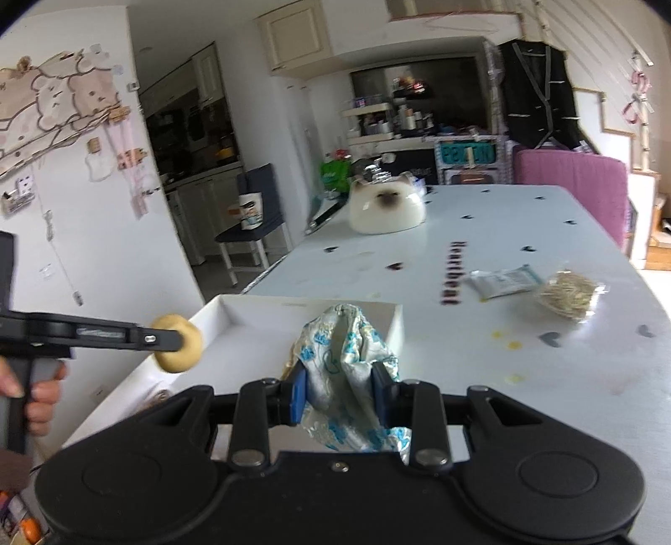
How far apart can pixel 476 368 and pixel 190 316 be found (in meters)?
1.443

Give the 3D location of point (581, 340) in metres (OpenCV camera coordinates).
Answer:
(0.277, 0.057, 0.282)

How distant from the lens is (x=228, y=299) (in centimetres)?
43.3

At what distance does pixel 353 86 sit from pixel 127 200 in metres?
1.816

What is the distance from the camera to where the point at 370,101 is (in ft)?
5.964

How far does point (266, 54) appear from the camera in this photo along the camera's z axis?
1643mm

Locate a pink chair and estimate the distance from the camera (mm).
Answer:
(575,176), 1276 mm

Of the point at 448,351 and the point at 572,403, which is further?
the point at 448,351

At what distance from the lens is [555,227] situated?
1.791 feet

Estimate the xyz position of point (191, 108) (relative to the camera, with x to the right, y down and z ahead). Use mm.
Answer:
(-1565, -1882, 2551)

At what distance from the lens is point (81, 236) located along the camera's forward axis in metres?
0.868

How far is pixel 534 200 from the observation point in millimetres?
711

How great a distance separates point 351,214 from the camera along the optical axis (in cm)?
68.9

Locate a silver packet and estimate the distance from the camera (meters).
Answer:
(503, 281), 0.412 meters

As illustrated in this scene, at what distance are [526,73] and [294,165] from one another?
1678 mm

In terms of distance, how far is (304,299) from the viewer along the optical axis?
0.384 metres

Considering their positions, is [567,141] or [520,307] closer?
[520,307]

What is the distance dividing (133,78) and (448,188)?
1.429m

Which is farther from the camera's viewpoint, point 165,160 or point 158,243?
point 165,160
